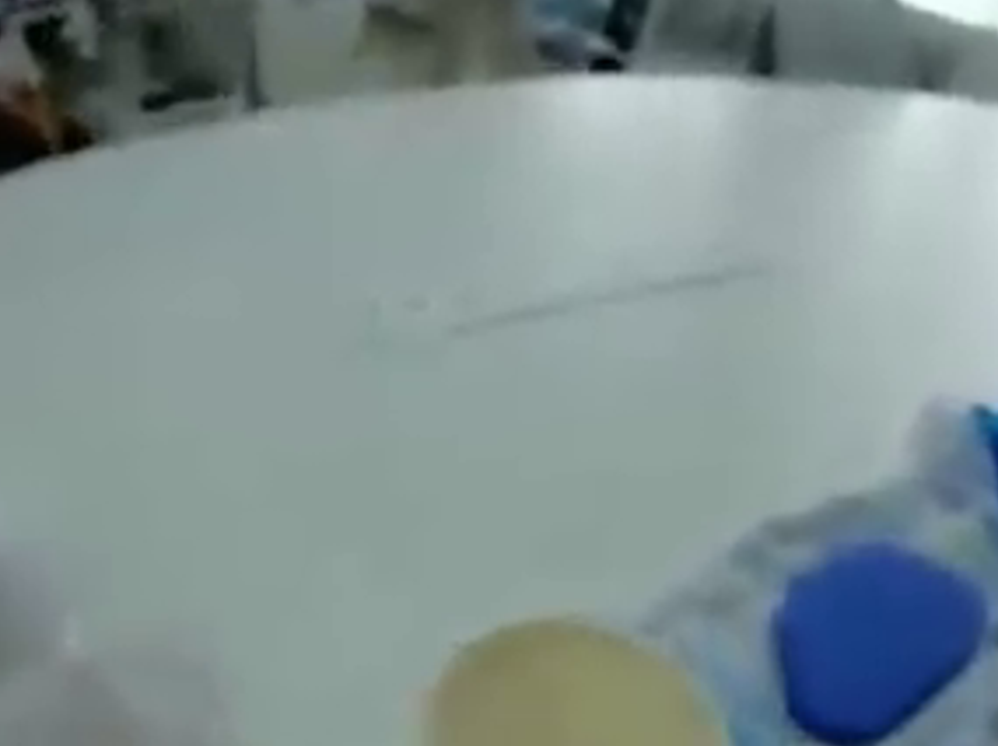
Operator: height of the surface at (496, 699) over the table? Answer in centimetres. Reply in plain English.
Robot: Its height is 8 cm.
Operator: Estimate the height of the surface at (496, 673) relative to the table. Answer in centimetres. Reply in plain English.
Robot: It's 8 cm up.
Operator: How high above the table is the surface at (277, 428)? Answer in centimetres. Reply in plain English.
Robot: It's 0 cm up.
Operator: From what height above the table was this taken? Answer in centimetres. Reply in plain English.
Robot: It's 23 cm up.
